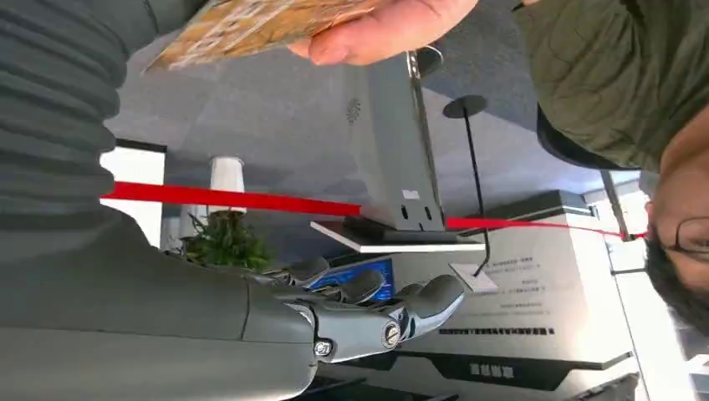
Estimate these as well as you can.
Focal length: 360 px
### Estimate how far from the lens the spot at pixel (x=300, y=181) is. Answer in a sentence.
The z-distance from the camera to the spot at pixel (x=300, y=181) is 329.6 centimetres.

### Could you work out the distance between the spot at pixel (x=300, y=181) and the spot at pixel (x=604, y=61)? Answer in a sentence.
Taking depth into account, the spot at pixel (x=300, y=181) and the spot at pixel (x=604, y=61) are 297.2 centimetres apart.

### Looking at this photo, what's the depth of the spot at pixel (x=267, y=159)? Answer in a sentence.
From the viewpoint of this photo, the spot at pixel (x=267, y=159) is 277.1 centimetres away.

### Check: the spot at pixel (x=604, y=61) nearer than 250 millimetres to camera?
no

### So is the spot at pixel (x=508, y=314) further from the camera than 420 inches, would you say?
no

